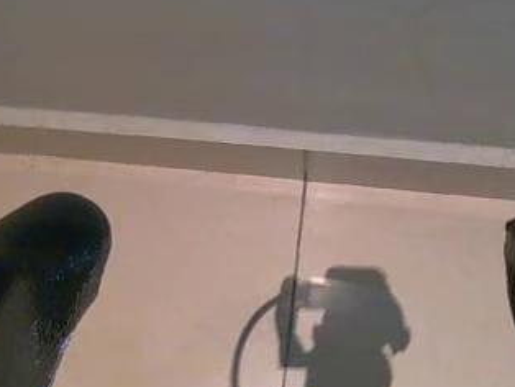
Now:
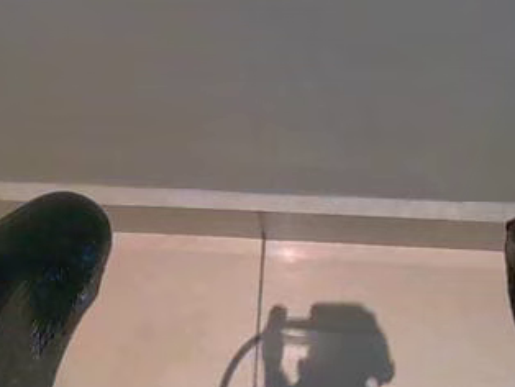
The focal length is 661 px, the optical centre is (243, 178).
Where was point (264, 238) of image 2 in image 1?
[307, 179]
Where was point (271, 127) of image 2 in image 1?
[324, 59]
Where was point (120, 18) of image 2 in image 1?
out of view
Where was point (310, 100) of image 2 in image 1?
[369, 31]
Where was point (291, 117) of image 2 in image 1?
[346, 49]
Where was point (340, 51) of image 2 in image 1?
out of view
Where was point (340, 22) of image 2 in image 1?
out of view
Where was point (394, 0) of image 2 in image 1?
out of view
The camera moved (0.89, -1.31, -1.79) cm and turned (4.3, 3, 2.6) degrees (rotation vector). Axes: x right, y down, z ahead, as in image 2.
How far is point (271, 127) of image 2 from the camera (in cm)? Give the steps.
Same point in image 1: (324, 59)
Lens distortion: small
Corrected for the turn = (324, 59) rotated by (-4.3, -3, -2.6) degrees = (284, 107)
Disparity in y = 107 - 127 = -20 px
Pixels from centre = 107 - 178 = -71 px
Depth = (focal length × move down - pixels from centre × move ahead) / disparity = (661 × (-1.31) - (-71) × (-1.79)) / (-20) = (-865.91 - 127.09) / (-20) = -993 / (-20) = 49.6 cm
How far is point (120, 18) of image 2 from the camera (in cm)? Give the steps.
Same point in image 1: out of view, so can't triangulate
Depth by eye ≈ 38.0 cm
